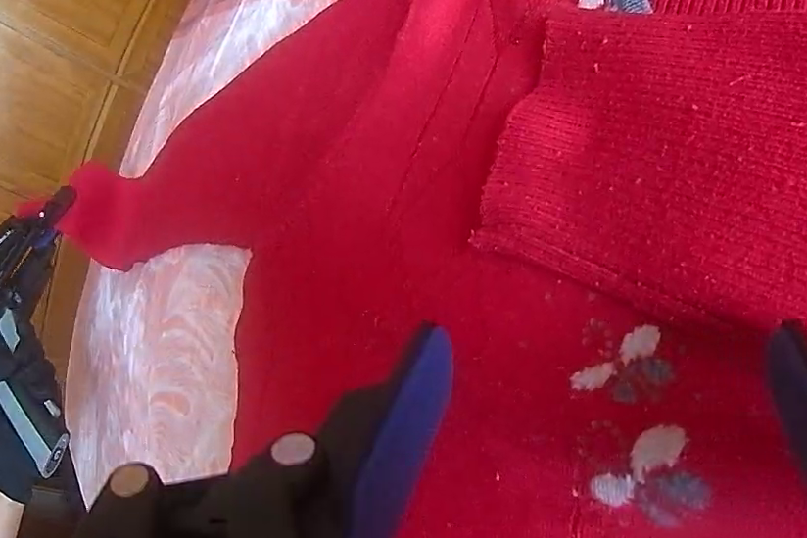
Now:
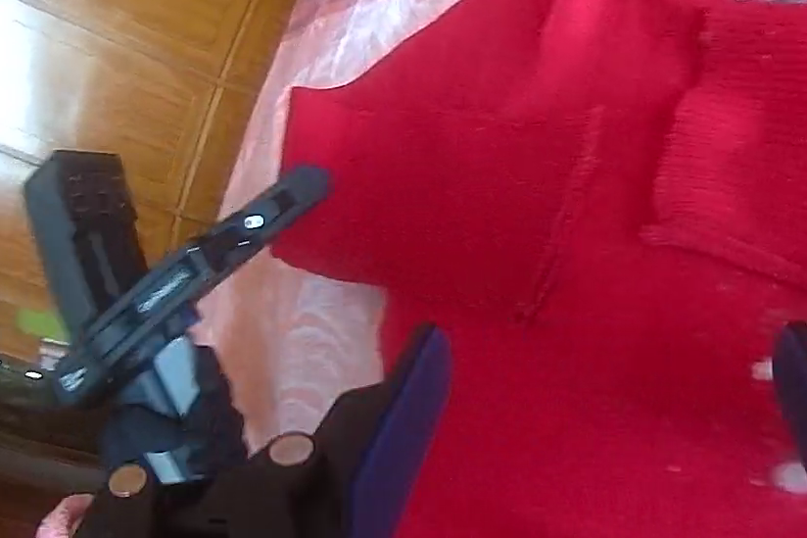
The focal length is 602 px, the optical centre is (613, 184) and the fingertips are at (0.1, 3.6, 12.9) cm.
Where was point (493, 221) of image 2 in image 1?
[336, 225]
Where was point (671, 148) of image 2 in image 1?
[501, 155]
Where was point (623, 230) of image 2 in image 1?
[451, 236]
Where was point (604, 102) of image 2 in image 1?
[445, 109]
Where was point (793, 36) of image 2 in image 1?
[629, 45]
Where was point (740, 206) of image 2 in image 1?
[564, 214]
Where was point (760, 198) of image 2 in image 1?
[584, 206]
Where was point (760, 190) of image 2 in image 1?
[584, 198]
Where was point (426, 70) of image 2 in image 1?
[291, 74]
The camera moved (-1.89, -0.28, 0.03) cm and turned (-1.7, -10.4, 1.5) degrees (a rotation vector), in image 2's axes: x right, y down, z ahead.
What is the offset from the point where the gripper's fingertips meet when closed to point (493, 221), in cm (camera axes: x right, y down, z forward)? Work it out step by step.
In image 1: (336, 225)
Lens distortion: too large to triangulate
Estimated depth: about 24.3 cm
Right of the camera = (x - centre x) * depth / focal length = (493 - 613) * 24.3 / 602 = -4.8 cm
Down from the camera = (y - centre y) * depth / focal length = (221 - 184) * 24.3 / 602 = 1.5 cm
From the fingertips = (right, down, depth) - fingertips = (-4.8, 1.5, 24.3) - (0.1, 3.6, 12.9) = (-4.9, -2.1, 11.4) cm
Would the fingertips close on that exact spot? no
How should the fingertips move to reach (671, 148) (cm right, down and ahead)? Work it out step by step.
In image 1: (501, 155)
Lens distortion: small
With the camera's turn undone = (501, 155) rotated by (1.7, 10.4, -1.5) degrees = (610, 139)
Disparity in x = 610 - 671 = -61 px
Pixels from centre = 610 - 613 = -3 px
Depth = (focal length * move right - pixels from centre * move ahead) / disparity = (602 * (-1.89) - (-3) * 0.03) / (-61) = (-1137.78 - (-0.09)) / (-61) = -1137.69 / (-61) = 18.7 cm
Right of the camera = (x - centre x) * depth / focal length = (671 - 613) * 18.7 / 602 = 1.8 cm
Down from the camera = (y - centre y) * depth / focal length = (148 - 184) * 18.7 / 602 = -1.1 cm
From the fingertips = (right, down, depth) - fingertips = (1.8, -1.1, 18.7) - (0.1, 3.6, 12.9) = (1.7, -4.7, 5.8) cm
Would the fingertips close on that exact spot? no
